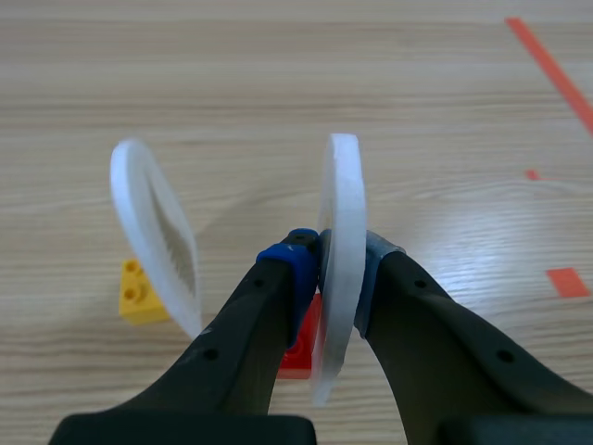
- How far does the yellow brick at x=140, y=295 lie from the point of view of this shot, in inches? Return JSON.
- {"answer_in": 7.4}
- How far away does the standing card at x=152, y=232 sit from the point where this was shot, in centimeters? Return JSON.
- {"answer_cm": 13.5}
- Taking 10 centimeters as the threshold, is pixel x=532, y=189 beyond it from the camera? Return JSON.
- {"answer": true}
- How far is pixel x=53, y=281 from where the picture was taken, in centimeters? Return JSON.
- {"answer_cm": 20.9}
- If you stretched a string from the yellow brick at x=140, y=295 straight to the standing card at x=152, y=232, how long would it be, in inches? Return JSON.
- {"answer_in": 2.6}
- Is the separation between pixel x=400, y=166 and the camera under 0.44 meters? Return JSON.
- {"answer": true}
